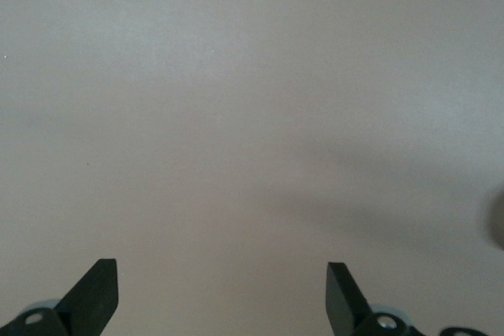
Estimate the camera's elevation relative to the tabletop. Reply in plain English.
The camera is at 21.4 inches.
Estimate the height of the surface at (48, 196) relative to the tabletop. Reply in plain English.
Its height is 0.0 inches.
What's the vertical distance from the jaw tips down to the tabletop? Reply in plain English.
I'd estimate 15.4 inches.
